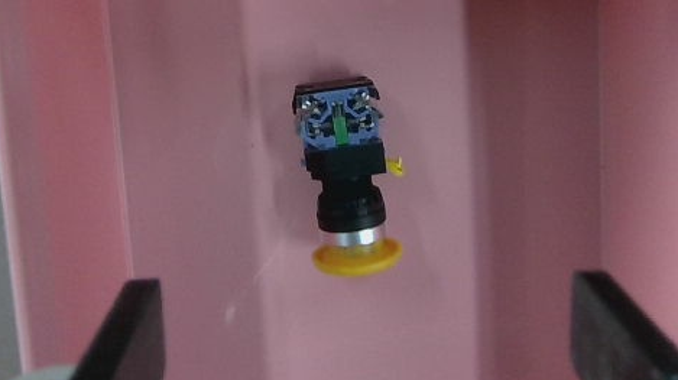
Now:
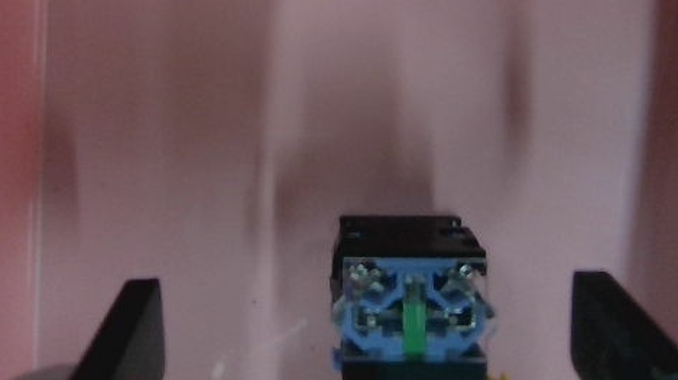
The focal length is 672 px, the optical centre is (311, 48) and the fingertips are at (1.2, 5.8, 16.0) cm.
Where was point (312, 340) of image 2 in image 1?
[290, 163]
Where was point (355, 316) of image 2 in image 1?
[307, 128]
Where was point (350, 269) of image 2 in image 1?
[301, 103]
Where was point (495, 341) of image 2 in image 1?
[385, 131]
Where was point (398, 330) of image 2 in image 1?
[332, 132]
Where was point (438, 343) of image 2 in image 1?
[355, 136]
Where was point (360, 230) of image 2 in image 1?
[305, 87]
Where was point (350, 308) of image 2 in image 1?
[303, 124]
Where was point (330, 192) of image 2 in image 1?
[287, 75]
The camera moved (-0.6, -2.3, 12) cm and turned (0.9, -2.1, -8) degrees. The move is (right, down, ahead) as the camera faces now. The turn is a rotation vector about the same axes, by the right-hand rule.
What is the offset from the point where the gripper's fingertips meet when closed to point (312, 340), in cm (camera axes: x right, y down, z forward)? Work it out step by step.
Same point in image 1: (290, 163)
Lens distortion: small
With the camera's turn undone = (290, 163) rotated by (-0.9, 2.1, 8) degrees = (298, 171)
Disparity in y = 171 - 340 = -169 px
Pixels from centre = 171 - 48 = 123 px
Depth = (focal length * move down - pixels from centre * move ahead) / disparity = (672 * (-2.3) - 123 * 12) / (-169) = (-1545.6 - 1476) / (-169) = -3021.6 / (-169) = 17.9 cm
Right of the camera = (x - centre x) * depth / focal length = (312 - 311) * 17.9 / 672 = 0.0 cm
Down from the camera = (y - centre y) * depth / focal length = (340 - 48) * 17.9 / 672 = 7.8 cm
Offset = (right, down, depth) - fingertips = (0.0, 7.8, 17.9) - (1.2, 5.8, 16.0) = (-1.2, 2.0, 1.9) cm
Between the fingers? no
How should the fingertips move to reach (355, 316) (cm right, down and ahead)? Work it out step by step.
Same point in image 1: (307, 128)
Lens distortion: small
With the camera's turn undone = (307, 128) rotated by (-0.9, 2.1, 8) degrees = (320, 139)
Disparity in y = 139 - 316 = -177 px
Pixels from centre = 139 - 48 = 91 px
Depth = (focal length * move down - pixels from centre * move ahead) / disparity = (672 * (-2.3) - 91 * 12) / (-177) = (-1545.6 - 1092) / (-177) = -2637.6 / (-177) = 14.9 cm
Right of the camera = (x - centre x) * depth / focal length = (355 - 311) * 14.9 / 672 = 1.0 cm
Down from the camera = (y - centre y) * depth / focal length = (316 - 48) * 14.9 / 672 = 5.9 cm
Offset = (right, down, depth) - fingertips = (1.0, 5.9, 14.9) - (1.2, 5.8, 16.0) = (-0.2, 0.1, -1.1) cm
Between the fingers? yes
